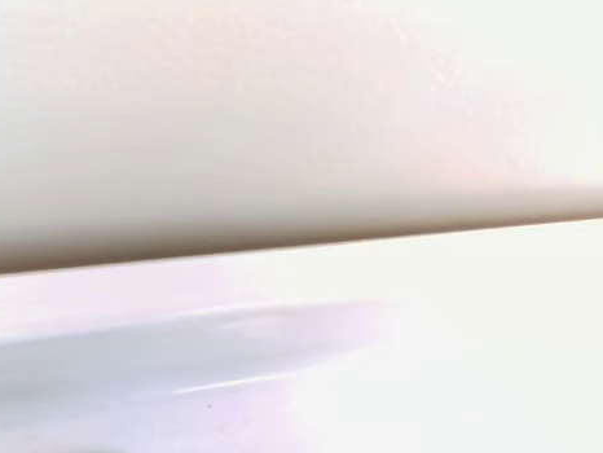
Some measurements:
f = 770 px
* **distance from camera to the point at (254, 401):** 22.4cm
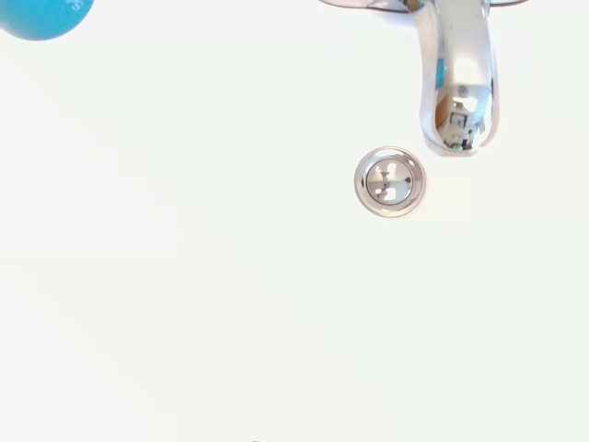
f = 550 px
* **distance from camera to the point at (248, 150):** 42.5cm
